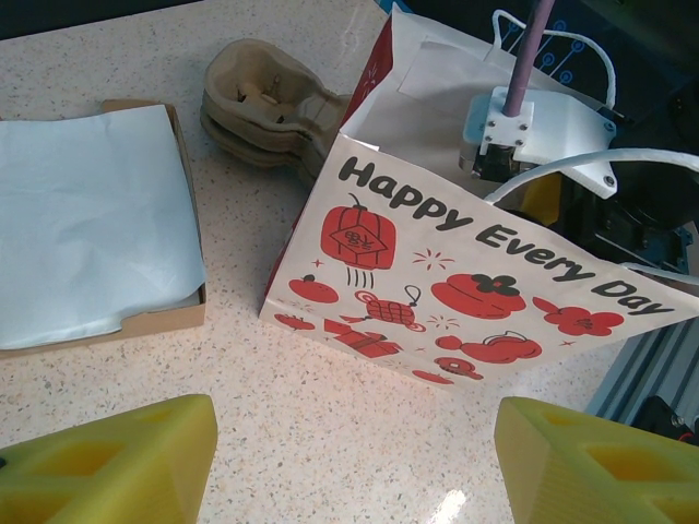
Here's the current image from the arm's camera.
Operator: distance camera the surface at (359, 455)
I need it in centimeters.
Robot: 38
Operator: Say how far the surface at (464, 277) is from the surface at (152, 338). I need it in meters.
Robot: 0.27
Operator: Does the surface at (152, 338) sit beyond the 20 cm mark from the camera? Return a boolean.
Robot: True
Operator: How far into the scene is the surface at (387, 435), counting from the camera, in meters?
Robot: 0.39
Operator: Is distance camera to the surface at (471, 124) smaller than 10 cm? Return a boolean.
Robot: False
